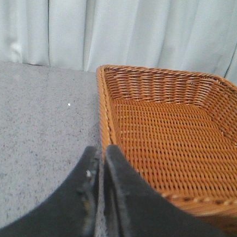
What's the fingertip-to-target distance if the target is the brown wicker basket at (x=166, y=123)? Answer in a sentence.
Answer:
Distance is 12.8in.
